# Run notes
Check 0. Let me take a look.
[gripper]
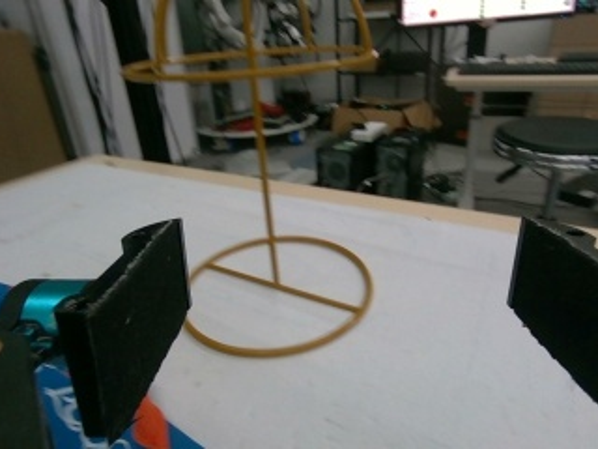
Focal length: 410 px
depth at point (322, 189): 56 cm
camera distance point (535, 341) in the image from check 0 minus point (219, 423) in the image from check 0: 4 cm
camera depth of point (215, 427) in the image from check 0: 22 cm
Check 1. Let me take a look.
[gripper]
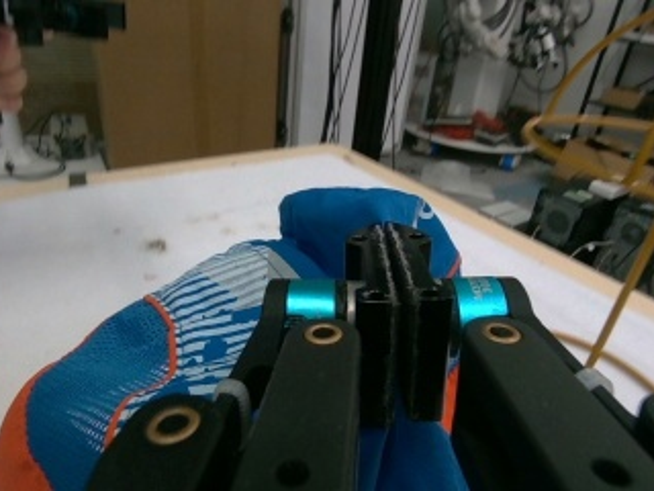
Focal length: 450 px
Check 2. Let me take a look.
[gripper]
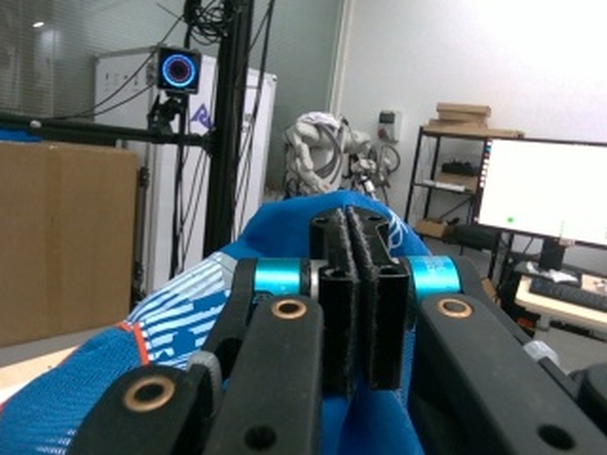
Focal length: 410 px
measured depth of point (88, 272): 193 cm
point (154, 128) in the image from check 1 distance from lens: 186 cm
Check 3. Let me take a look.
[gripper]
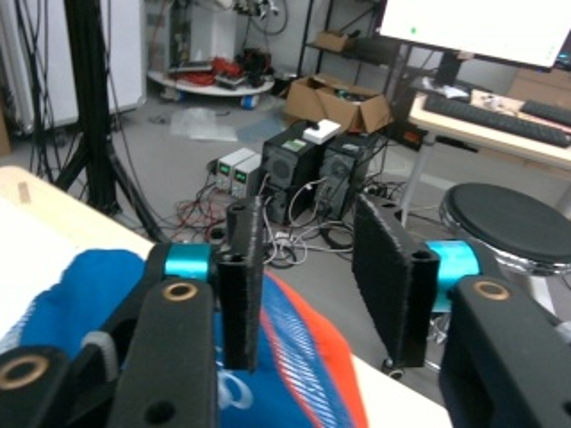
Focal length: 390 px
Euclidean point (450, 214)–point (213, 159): 151 cm
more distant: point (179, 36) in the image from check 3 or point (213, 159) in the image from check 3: point (179, 36) in the image from check 3
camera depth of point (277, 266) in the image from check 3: 151 cm
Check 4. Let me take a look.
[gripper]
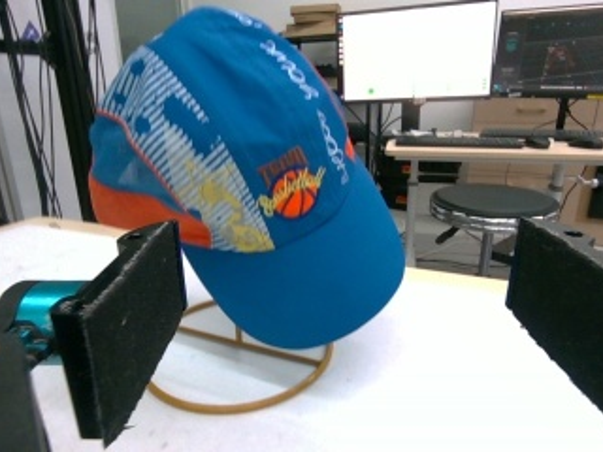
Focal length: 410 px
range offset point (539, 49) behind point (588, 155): 28 cm
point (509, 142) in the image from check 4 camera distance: 144 cm
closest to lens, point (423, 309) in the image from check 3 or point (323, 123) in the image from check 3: point (423, 309) in the image from check 3
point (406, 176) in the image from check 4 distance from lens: 286 cm
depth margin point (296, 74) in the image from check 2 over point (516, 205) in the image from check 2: 183 cm
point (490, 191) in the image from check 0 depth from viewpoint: 208 cm
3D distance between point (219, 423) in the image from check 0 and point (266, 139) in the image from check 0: 302 cm
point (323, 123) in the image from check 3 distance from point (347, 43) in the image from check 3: 143 cm
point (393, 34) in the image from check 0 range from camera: 310 cm
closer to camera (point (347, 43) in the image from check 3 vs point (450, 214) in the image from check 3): point (450, 214) in the image from check 3
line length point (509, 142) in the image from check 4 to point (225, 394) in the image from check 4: 146 cm
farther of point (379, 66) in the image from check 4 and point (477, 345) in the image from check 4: point (379, 66) in the image from check 4
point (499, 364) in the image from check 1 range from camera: 6 cm
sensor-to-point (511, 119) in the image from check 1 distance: 313 cm
